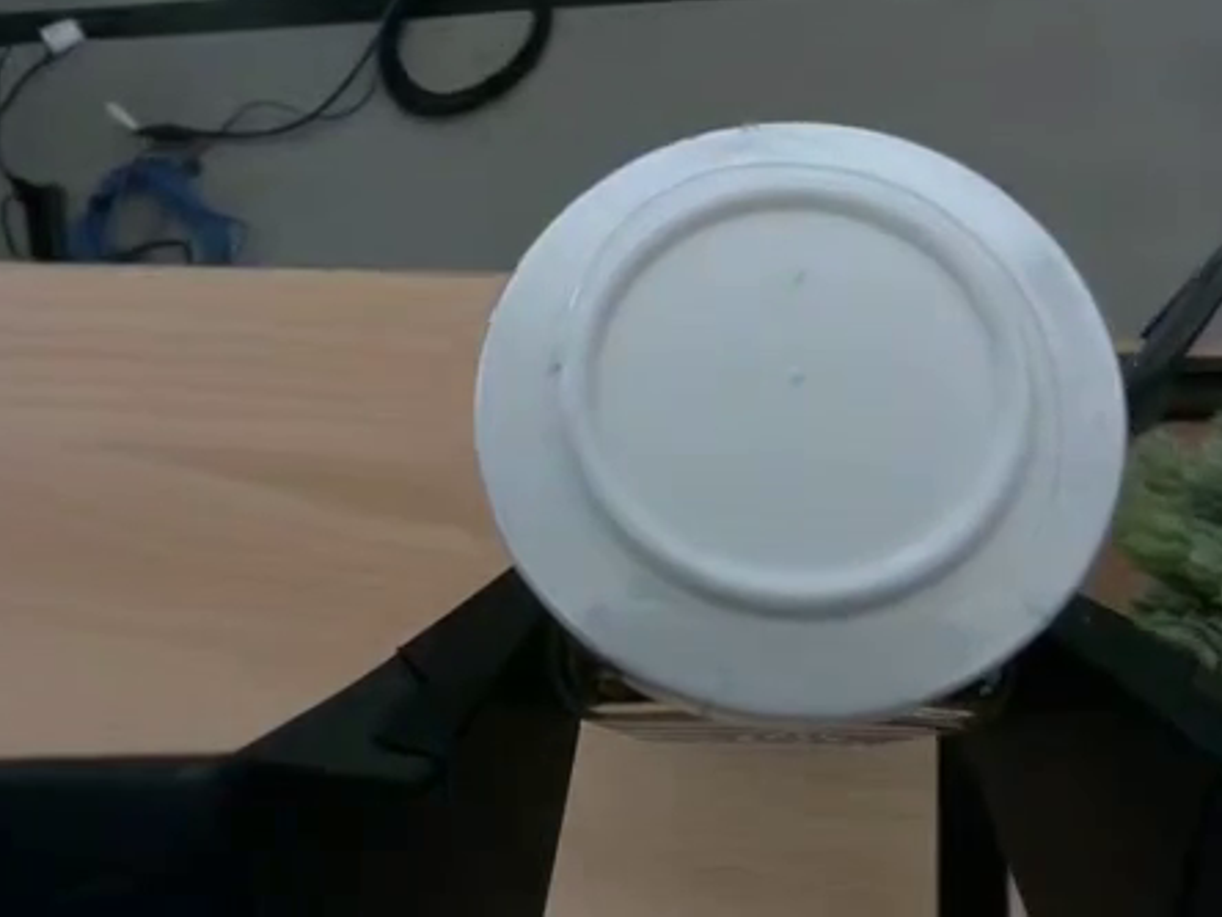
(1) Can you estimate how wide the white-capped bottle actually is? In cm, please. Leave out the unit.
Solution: 4.8
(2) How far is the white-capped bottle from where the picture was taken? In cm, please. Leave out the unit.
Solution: 6.3
